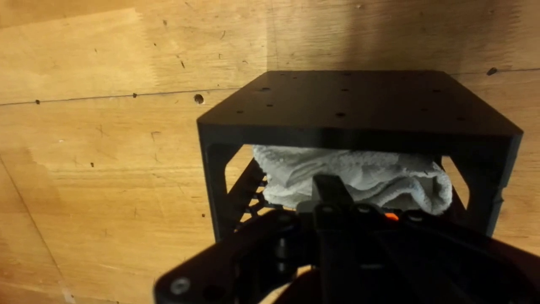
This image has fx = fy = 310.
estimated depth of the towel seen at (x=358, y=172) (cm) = 17.1
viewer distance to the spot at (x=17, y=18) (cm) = 30.6
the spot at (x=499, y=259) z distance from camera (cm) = 9.6
